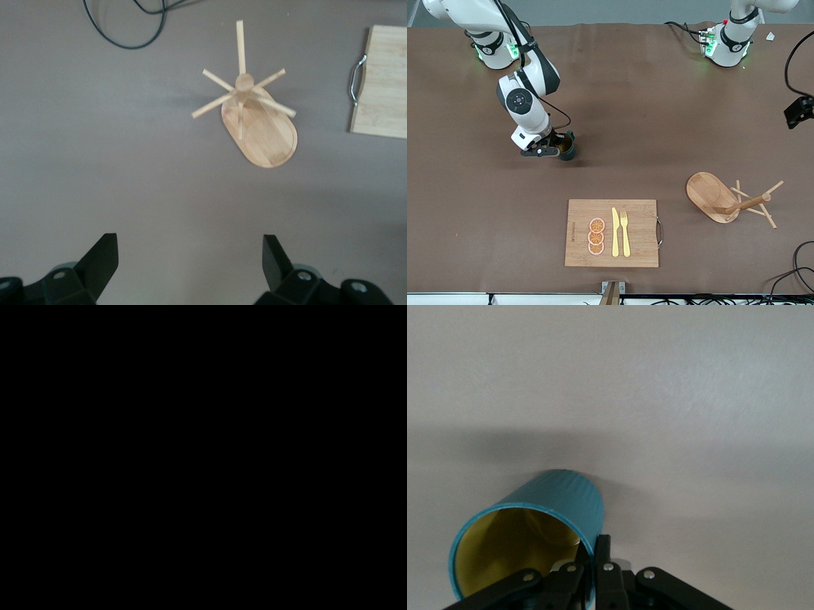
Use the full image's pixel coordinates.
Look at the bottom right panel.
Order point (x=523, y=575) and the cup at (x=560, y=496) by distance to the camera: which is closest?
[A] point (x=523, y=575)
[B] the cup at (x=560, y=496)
A
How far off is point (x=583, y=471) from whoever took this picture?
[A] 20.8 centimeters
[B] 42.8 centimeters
A
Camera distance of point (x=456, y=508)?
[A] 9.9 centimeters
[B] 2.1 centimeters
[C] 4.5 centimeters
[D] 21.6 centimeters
D
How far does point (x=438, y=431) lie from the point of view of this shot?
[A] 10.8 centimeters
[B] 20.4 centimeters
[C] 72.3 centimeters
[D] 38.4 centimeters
B
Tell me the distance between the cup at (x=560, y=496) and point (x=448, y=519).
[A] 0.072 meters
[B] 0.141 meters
B
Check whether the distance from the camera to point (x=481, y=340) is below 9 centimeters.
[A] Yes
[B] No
B
